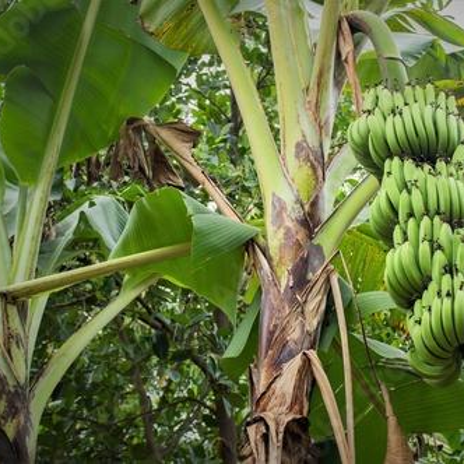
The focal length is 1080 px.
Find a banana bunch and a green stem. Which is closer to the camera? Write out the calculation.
Banana bunch: at (435, 229), depth ~ 301.0 cm
Green stem: at (92, 271), depth ~ 372.3 cm
Depths: 301.0 < 372.3
Closer: banana bunch
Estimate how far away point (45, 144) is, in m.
4.314
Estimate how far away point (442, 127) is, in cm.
323.2
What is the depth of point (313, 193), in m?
3.709
